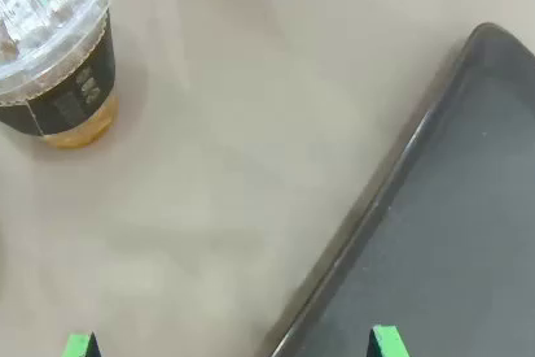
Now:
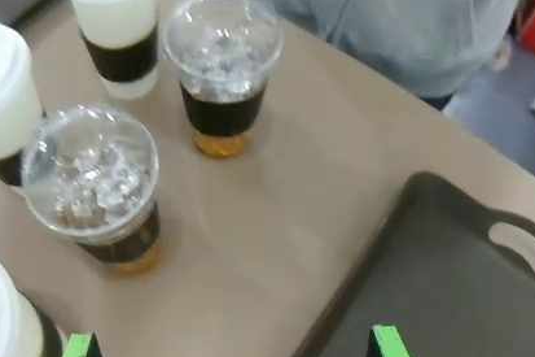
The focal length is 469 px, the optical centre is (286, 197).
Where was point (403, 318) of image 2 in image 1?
[458, 220]
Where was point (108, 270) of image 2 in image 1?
[35, 145]
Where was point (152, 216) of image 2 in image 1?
[99, 49]
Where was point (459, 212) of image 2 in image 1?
[526, 83]
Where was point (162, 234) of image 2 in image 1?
[118, 85]
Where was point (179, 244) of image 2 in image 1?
[145, 103]
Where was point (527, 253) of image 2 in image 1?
out of view
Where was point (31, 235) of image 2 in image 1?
out of view
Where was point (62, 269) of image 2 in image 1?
out of view
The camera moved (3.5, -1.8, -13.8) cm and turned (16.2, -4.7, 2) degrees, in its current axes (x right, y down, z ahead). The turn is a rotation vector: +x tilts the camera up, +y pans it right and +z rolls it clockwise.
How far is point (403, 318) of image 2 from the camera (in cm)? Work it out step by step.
Match in image 1: (458, 220)
Lens distortion: too large to triangulate
Depth ≈ 41.8 cm
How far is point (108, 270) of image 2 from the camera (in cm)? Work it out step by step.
Match in image 1: (35, 145)
Lens distortion: too large to triangulate
Depth ≈ 40.1 cm
